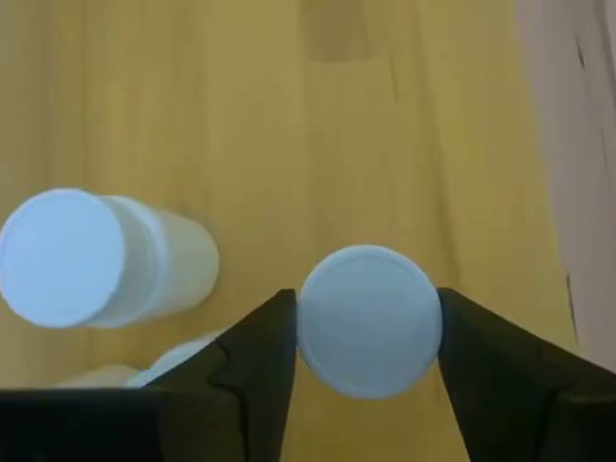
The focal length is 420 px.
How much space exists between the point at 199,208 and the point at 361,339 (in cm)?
10.6

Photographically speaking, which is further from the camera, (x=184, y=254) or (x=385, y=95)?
(x=385, y=95)

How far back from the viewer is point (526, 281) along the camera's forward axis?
16.2cm

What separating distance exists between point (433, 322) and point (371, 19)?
14.0 centimetres

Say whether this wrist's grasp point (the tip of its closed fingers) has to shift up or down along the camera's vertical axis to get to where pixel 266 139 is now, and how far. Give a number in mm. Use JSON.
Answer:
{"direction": "up", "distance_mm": 58}

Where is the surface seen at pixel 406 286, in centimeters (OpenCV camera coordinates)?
(2.3, 1.3, 9.8)

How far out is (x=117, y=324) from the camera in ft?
0.39

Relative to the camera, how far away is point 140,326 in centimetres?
17.6

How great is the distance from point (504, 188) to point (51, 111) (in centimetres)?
19.8

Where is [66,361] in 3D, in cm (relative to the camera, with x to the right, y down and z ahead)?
(-10.1, 5.4, 17.6)

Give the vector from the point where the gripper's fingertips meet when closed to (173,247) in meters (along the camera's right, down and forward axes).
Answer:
(-0.058, -0.014, 0.025)

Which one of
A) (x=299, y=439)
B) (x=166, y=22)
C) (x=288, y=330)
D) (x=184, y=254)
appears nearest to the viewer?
(x=288, y=330)

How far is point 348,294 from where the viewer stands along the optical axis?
99mm

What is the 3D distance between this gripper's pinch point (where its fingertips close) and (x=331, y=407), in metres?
0.08

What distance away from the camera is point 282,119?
0.18 meters

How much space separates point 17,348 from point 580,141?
0.25 metres

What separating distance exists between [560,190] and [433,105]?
6.2 centimetres

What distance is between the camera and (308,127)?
177mm

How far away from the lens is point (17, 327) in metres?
0.18

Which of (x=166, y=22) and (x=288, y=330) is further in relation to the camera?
(x=166, y=22)

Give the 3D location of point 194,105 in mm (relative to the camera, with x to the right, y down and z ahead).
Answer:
(-49, -54, 183)

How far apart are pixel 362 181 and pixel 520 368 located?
0.12m

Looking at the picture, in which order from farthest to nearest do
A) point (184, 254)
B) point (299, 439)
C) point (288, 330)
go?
1. point (299, 439)
2. point (184, 254)
3. point (288, 330)

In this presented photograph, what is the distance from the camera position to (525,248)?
0.16 m

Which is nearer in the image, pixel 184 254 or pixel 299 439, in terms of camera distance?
pixel 184 254

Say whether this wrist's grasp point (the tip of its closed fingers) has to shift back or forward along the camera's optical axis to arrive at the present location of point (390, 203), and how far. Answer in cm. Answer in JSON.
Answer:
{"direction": "forward", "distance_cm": 6.2}

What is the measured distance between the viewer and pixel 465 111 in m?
0.17
